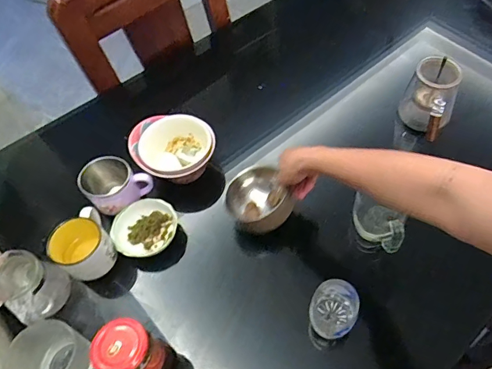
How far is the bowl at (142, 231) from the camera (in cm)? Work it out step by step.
Edge pixels: (110, 227), (177, 227)
Physical size ≈ 11.6 cm
Size in the image = 177 − 110 = 67 px
Focal length ≈ 400 px
Depth = focal length × physical size / size in the image = 400 × 11.6 / 67 = 69.3 cm
